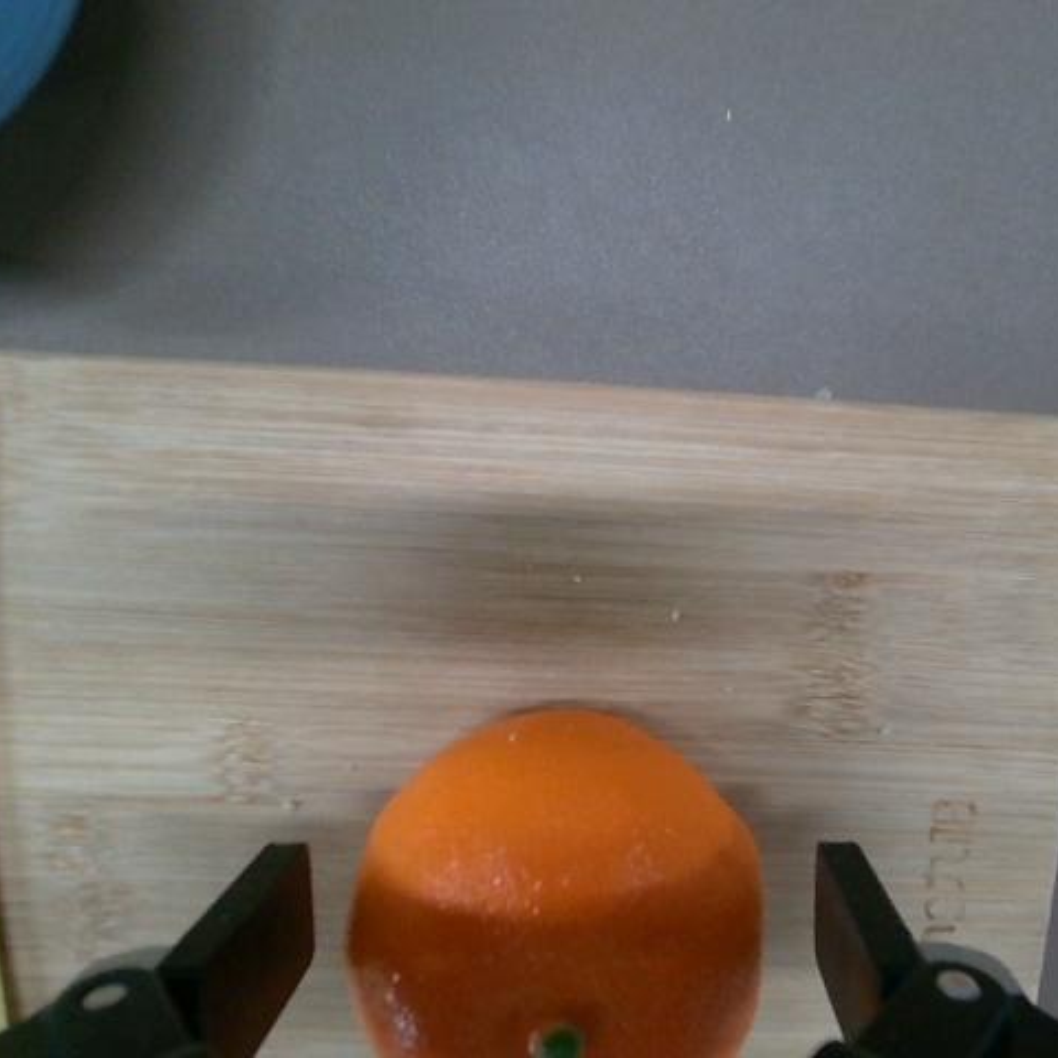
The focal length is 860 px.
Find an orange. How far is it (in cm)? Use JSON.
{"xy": [560, 893], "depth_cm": 13.1}
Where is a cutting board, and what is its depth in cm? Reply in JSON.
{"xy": [267, 583], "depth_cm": 17.3}
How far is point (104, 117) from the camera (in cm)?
17.1
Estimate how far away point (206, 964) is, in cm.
11.4
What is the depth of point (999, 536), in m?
0.18
